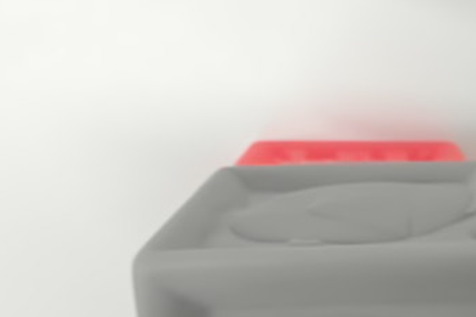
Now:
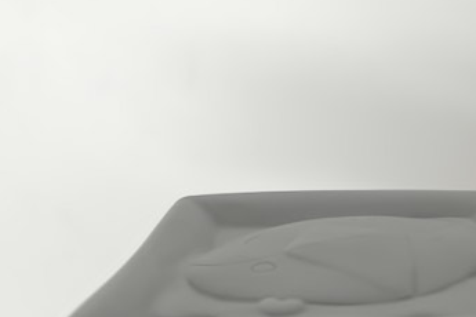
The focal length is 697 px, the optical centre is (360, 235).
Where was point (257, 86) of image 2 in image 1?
out of view
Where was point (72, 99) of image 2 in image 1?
out of view
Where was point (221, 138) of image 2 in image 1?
out of view
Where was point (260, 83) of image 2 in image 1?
out of view
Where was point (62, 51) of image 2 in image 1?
out of view
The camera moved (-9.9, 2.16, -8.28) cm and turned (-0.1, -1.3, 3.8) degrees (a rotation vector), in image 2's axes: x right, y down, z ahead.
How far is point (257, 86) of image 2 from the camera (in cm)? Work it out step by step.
In image 1: out of view, so can't triangulate
Depth: about 26.3 cm
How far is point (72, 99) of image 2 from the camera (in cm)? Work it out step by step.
In image 1: out of view, so can't triangulate
Depth: about 26.6 cm
